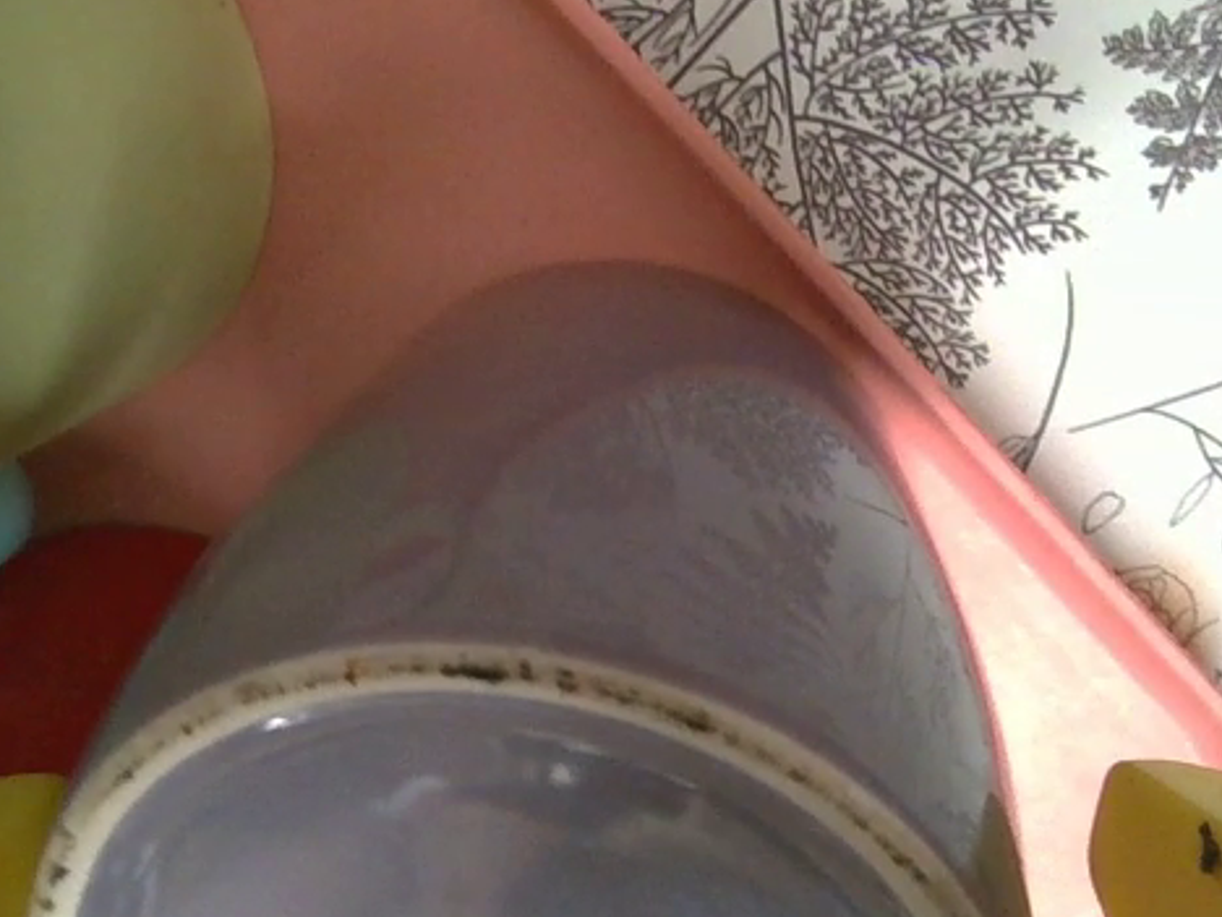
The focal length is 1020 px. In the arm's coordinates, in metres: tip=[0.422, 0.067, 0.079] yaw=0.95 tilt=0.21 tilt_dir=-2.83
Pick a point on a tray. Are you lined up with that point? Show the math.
Tray: at (473, 134)
Going straight down, the gripper lands at: (589, 816)
Offset right in the picture: about -0.024 m
Offset up in the picture: about 0.058 m
Picture right, in the arm's axes = (cos(yaw), sin(yaw)) = (cos(0.95), sin(0.95)) = (0.582, 0.813)
Picture up, in the arm's axes = (-sin(yaw), cos(yaw)) = (-0.813, 0.582)
Move = offset right * picture right + offset up * picture up = -0.024 * (0.582, 0.813) + 0.058 * (-0.813, 0.582) = (-0.061, 0.014) m
Target = tip + move = (0.422, 0.067) + (-0.061, 0.014) = (0.361, 0.081) m
Distance to move = sqrt((-0.061)^2 + 0.014^2) = 0.063 m
Lined up (within 0.02 m)? 0.063 >= 0.02, so no
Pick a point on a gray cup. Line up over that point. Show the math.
Gray cup: at (560, 730)
Going straight down, the gripper lands at: (589, 816)
Offset right in the picture: about 0.002 m
Offset up in the picture: about 0.026 m
Picture right, in the arm's axes = (cos(yaw), sin(yaw)) = (cos(0.95), sin(0.95)) = (0.582, 0.813)
Picture up, in the arm's axes = (-sin(yaw), cos(yaw)) = (-0.813, 0.582)
Move = offset right * picture right + offset up * picture up = 0.002 * (0.582, 0.813) + 0.026 * (-0.813, 0.582) = (-0.020, 0.017) m
Target = tip + move = (0.422, 0.067) + (-0.020, 0.017) = (0.402, 0.084) m
Distance to move = sqrt((-0.020)^2 + 0.017^2) = 0.026 m
Lined up already (within 0.02 m)? 0.026 >= 0.02, so no
